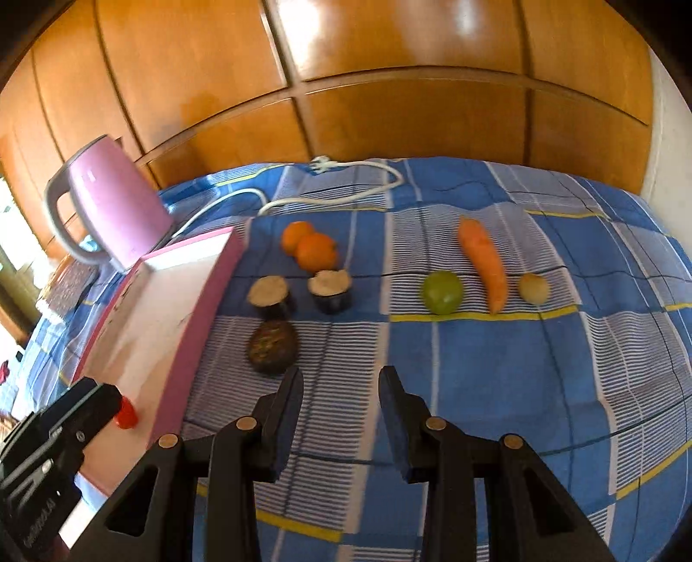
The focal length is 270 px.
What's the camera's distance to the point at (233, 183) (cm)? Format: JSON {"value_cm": 44.4}
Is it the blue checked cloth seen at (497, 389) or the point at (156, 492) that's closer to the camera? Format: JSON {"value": "point at (156, 492)"}
